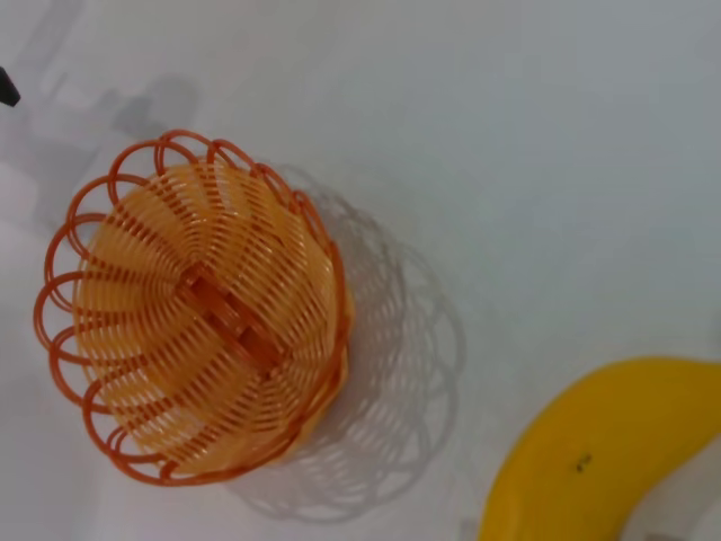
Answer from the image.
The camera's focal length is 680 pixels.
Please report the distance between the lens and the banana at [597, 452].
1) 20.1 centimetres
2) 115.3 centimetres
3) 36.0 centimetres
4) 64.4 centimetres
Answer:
1
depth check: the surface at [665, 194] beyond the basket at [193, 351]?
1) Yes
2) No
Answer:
2
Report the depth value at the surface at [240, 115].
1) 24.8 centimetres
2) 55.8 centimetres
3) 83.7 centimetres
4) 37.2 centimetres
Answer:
4
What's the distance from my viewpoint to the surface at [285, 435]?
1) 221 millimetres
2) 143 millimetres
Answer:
1
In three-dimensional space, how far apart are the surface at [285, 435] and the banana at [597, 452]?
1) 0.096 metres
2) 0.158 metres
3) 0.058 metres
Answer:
1
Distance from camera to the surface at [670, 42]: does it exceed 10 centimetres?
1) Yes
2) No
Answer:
1
